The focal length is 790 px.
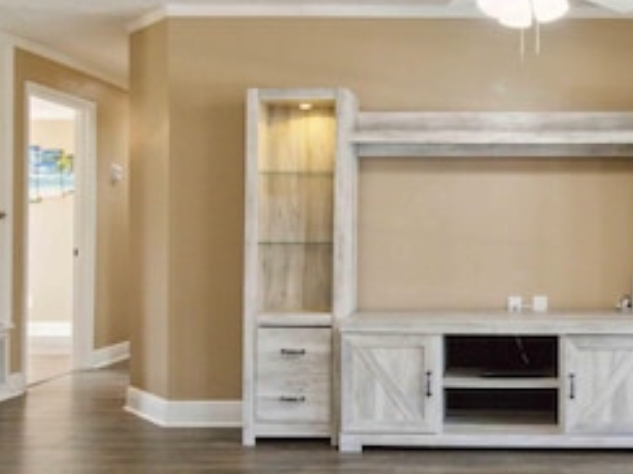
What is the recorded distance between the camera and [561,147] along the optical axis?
4.54m

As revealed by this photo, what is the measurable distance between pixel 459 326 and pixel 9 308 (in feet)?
11.9

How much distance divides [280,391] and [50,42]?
3462 mm

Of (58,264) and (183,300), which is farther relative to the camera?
(58,264)

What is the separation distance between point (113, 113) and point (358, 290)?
12.4ft

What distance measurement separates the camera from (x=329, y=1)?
491cm

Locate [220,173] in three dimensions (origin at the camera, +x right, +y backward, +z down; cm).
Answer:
(-56, -519, -40)

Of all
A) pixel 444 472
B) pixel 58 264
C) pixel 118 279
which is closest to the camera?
pixel 444 472

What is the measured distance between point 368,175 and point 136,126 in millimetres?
1674

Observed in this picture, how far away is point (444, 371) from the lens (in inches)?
171

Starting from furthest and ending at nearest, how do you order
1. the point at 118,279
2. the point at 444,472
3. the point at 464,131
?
the point at 118,279 > the point at 464,131 > the point at 444,472

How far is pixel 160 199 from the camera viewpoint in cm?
534

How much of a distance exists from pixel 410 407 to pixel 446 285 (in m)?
0.90

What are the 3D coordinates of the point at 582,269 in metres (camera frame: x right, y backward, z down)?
(1.64, -4.63, 0.20)

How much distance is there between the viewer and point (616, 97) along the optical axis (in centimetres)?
459

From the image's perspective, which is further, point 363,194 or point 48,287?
point 48,287

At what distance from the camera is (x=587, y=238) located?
4.62 meters

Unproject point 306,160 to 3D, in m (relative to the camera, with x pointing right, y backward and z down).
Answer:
(-0.03, -4.86, -0.46)

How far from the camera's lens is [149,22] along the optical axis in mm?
5539

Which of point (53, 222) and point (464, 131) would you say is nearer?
point (464, 131)

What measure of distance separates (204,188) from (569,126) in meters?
2.31

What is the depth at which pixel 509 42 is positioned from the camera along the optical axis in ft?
15.6

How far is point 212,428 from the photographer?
16.7 feet
